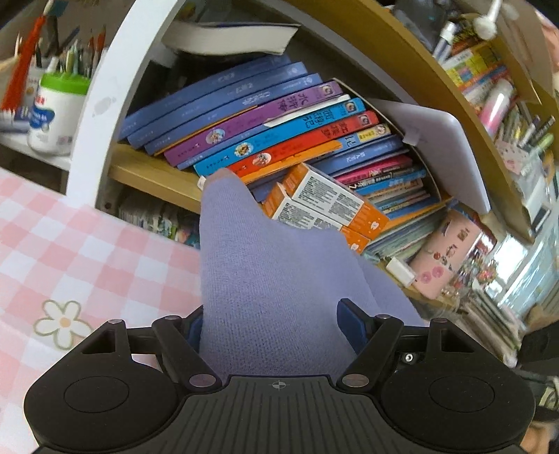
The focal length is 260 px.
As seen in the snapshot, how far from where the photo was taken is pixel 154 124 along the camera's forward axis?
25.6 cm

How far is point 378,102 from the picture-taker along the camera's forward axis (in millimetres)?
318

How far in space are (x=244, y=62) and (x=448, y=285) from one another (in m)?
0.595

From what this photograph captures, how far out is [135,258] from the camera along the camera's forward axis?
0.192 m

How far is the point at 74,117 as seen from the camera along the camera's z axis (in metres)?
0.209

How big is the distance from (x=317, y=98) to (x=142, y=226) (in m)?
0.261

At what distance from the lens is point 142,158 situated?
0.850 feet

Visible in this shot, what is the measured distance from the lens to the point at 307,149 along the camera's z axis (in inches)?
12.49

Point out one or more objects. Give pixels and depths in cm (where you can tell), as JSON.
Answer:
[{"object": "table", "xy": [70, 251], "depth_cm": 15.2}, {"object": "folded lavender garment", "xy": [266, 279]}]

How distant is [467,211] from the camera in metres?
0.497

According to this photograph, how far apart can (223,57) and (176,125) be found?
0.098m

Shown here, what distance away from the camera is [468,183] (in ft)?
0.965

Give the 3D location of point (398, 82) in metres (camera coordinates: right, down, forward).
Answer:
(0.178, -0.239, 0.311)

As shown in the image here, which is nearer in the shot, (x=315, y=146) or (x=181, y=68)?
(x=181, y=68)

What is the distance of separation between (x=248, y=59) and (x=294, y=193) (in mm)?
172

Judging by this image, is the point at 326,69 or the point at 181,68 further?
the point at 326,69

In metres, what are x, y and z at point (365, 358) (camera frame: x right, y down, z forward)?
(0.025, 0.035, 0.069)

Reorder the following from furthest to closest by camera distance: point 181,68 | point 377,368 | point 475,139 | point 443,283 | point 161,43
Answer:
point 443,283 > point 475,139 > point 181,68 > point 161,43 > point 377,368
